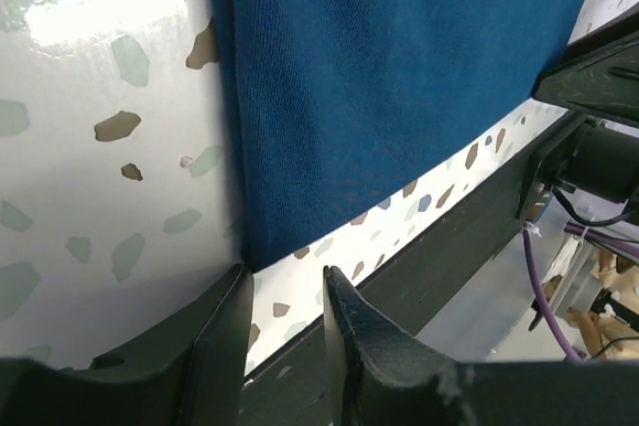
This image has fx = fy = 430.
Operator: Determine if the end effector, advanced 2 centimetres along its pointing direction, would still be short of the navy cloth at 376,49. Reply YES or NO.
Robot: YES
Operator: Looking down from my wrist, is the navy cloth at 376,49 off to my left? Reply YES or NO.
Robot: NO
